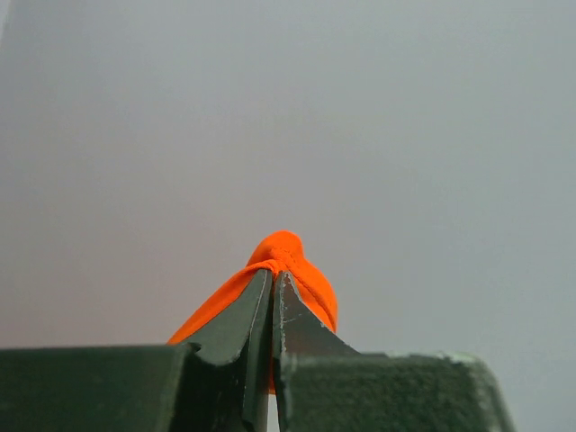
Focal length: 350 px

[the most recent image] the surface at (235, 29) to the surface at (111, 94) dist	14.8 cm
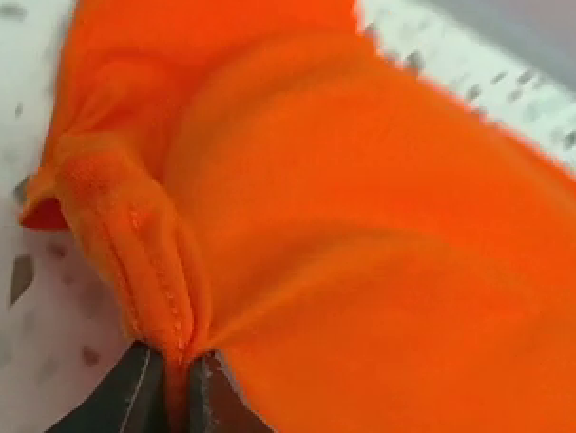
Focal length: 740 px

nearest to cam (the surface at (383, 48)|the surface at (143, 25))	the surface at (143, 25)
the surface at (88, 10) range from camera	39.7 cm
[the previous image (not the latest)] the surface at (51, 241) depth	39.3 cm
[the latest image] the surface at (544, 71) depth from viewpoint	63.6 cm
